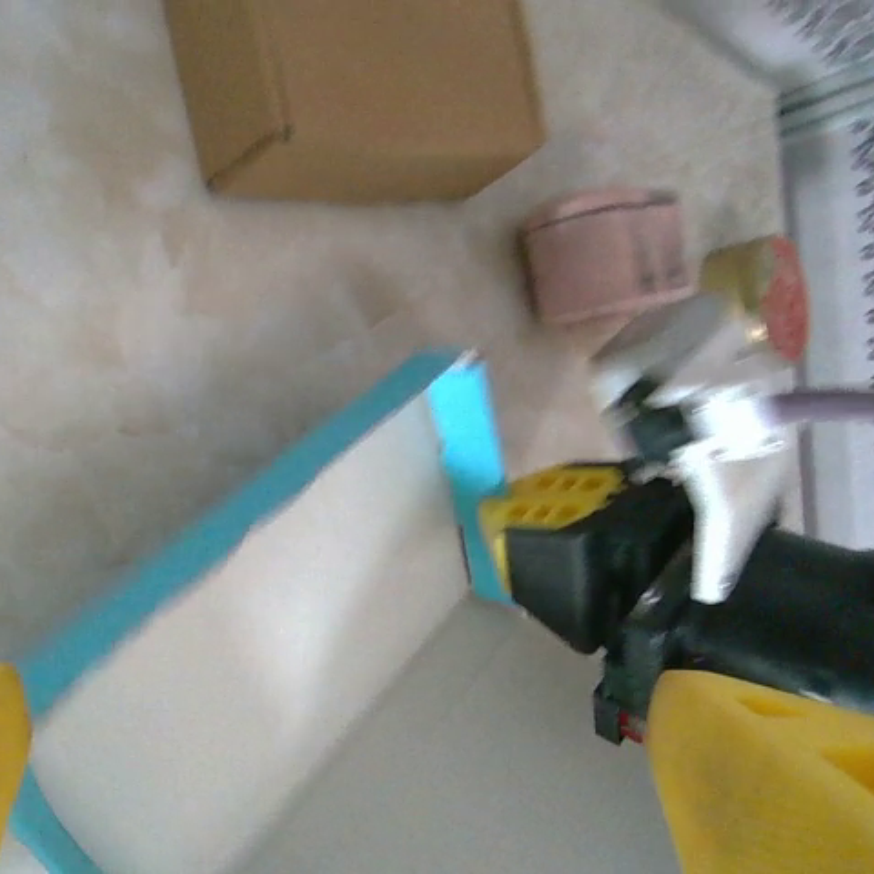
The TCP must translate sideways to align with the pink roll located at (603, 255), by 13 cm right.
The move that takes the tool tip to the brown carton located at (363, 91), in its own frame, is 1 cm right, 7 cm up and 21 cm forward.
In the gripper's forward direction, the gap from the tips to the pink roll located at (603, 255) measures 29 cm.
For the fingertips to be even with the paper box located at (290, 619), the arm must advance 14 cm.
For alignment with the paper box located at (290, 619), the direction of travel is left.
